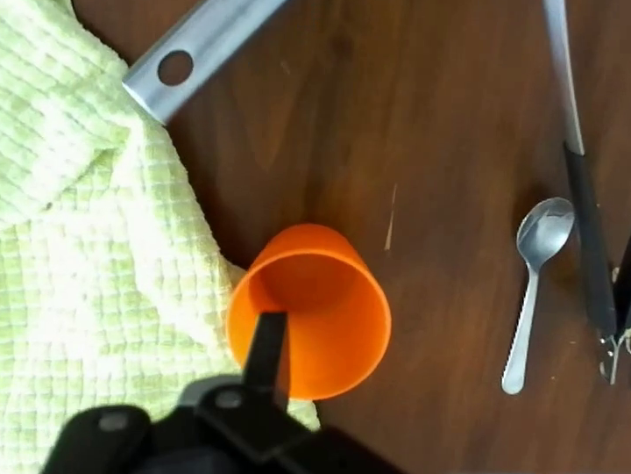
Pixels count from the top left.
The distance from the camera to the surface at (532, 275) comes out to 15 in.
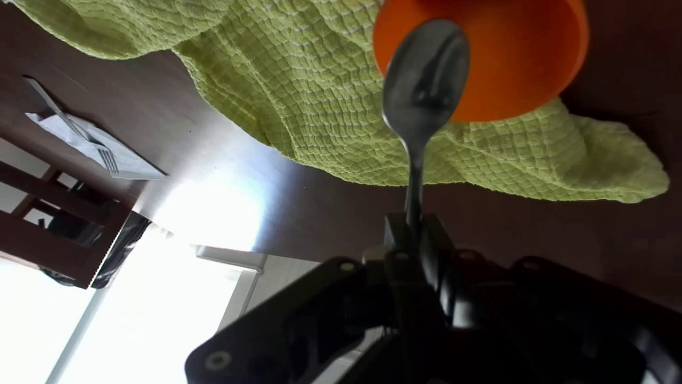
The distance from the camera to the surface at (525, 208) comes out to 16 in.
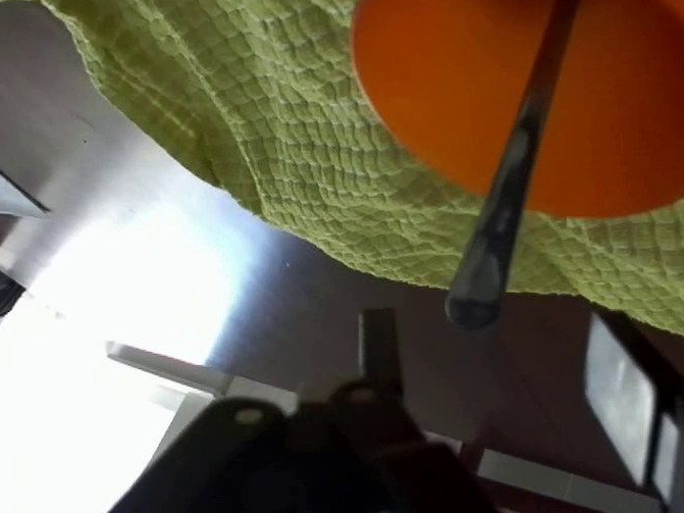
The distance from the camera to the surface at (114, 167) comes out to 20 in.
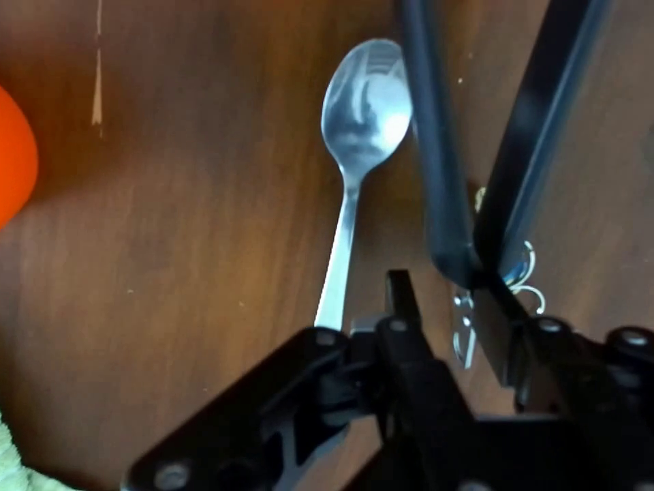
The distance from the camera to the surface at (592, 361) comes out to 4 in.
